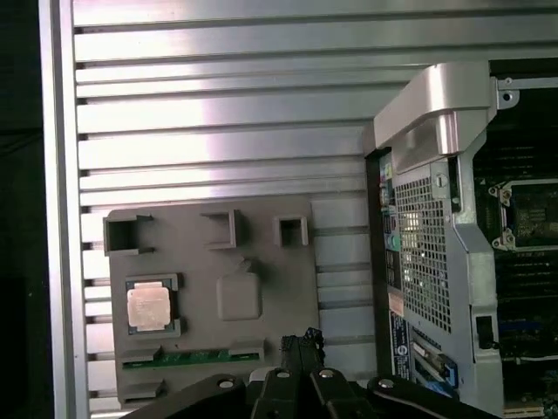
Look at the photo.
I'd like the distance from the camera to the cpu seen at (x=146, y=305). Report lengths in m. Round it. Roughly 0.35 m from the viewpoint.
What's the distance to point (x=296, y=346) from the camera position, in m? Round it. Estimated at 0.16 m.
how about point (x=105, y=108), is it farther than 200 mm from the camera Yes.
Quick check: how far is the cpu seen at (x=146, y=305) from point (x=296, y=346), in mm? Looks like 237 mm.
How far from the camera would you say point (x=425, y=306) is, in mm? Close to 271 mm.
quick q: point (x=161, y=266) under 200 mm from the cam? No.
